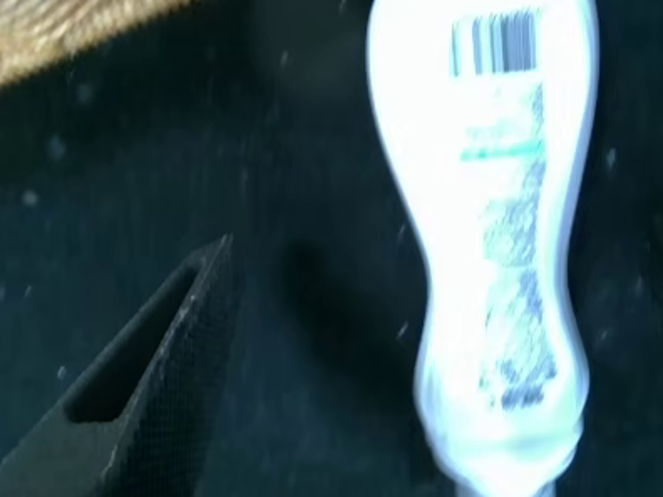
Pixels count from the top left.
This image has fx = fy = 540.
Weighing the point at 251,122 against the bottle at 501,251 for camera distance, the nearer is the bottle at 501,251.
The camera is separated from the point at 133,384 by 3.4 inches.
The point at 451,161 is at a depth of 4.2 inches.
